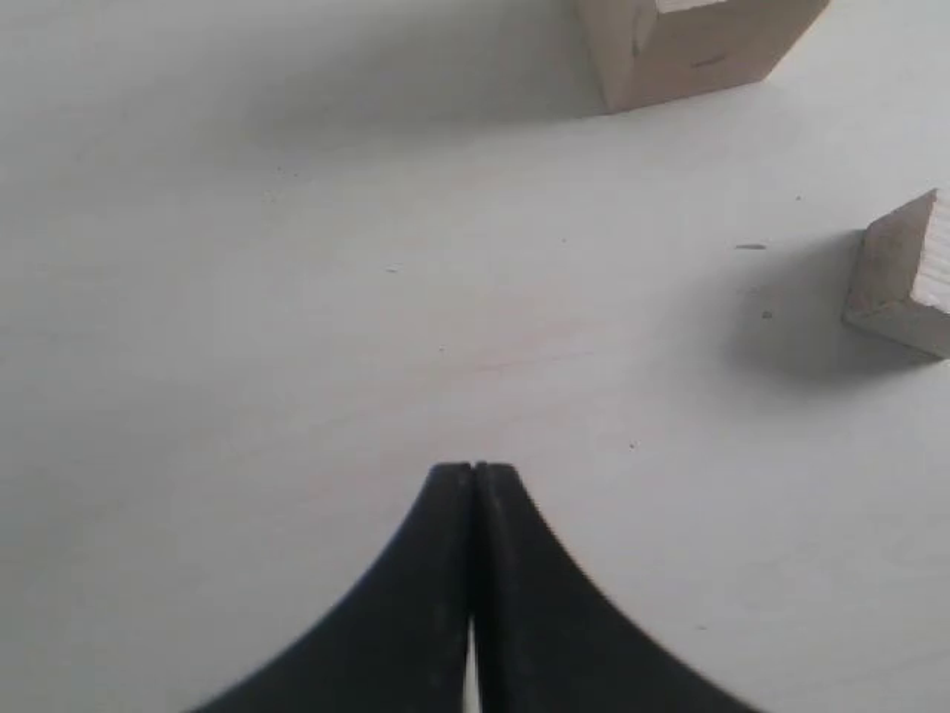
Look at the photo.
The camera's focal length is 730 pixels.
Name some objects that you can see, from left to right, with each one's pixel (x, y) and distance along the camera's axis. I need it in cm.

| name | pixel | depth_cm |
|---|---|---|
| wooden block | [646, 52] | 29.6 |
| wooden block | [900, 290] | 29.1 |

